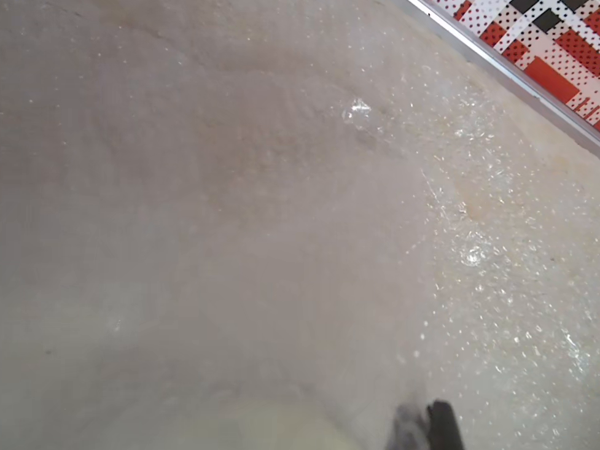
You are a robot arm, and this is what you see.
Depth to the spot at (510, 220), please. Answer in inches.
Roughly 11.9 in.
How far do you reckon the spot at (344, 391) is from the spot at (158, 384) in inches?
Roughly 3.5 in.
Is the spot at (581, 78) nearer to the camera than the spot at (244, 69), or the other way round?
The spot at (244, 69).
Tell me how far it is between the spot at (510, 220) and the spot at (244, 69). Answer in inches.
Roughly 8.6 in.
Kindly provide the distance between the spot at (581, 78) and the spot at (226, 220). Answer in inches.
Roughly 15.0 in.
Tell me how far into the scene the spot at (471, 86) sits, measured from the camera. Answer in inches.
Roughly 12.8 in.
